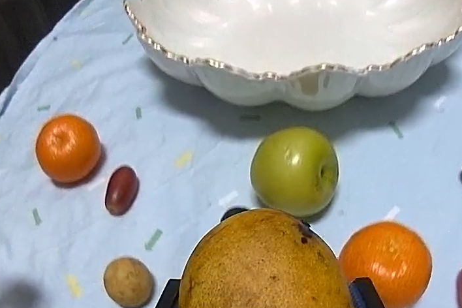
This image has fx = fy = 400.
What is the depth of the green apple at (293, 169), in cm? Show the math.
Physical size ≈ 4.6 cm
Endpoints: (254, 155), (336, 184)
Size in the image = √((336 - 254)² + (184 - 155)²) = 87 px
Depth = focal length · physical size / size in the image = 400 · 4.6 / 87 = 21.1 cm
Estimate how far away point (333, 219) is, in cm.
22.4
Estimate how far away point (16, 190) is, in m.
0.259
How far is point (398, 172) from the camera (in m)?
0.241
